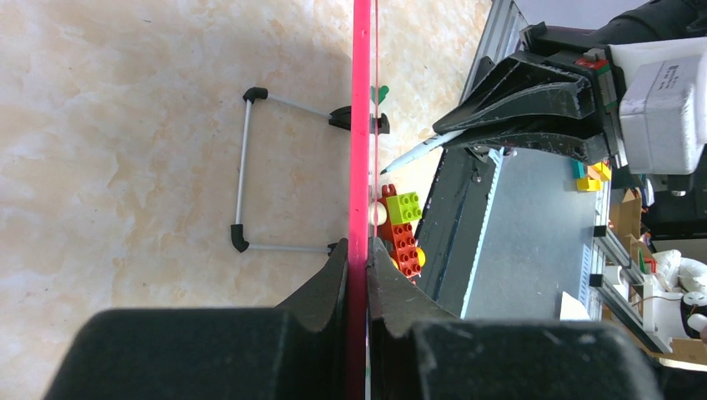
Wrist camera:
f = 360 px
**How far does the hand have to reach forward to get level with the marker at x=438, y=139? (Unit: millimetres) Number only.**
148

**Should the TCP slide left or right to align with the marker at x=438, y=139?**
right

